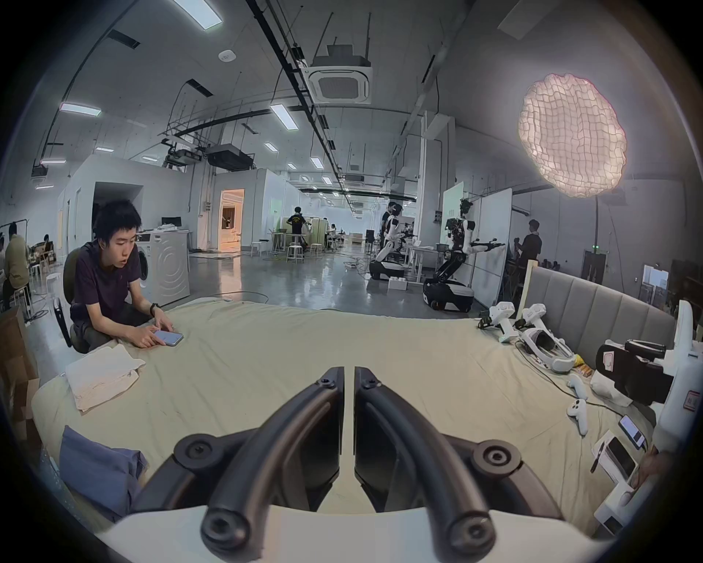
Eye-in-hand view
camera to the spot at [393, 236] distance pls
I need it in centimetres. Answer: 403.0 centimetres
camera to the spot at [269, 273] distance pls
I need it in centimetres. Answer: 398.8 centimetres
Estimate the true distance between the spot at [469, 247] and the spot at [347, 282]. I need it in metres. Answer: 2.174 metres
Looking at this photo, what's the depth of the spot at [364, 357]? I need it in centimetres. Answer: 65.0 centimetres
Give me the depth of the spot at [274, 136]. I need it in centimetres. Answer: 555.8 centimetres
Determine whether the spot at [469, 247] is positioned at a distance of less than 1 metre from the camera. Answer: No
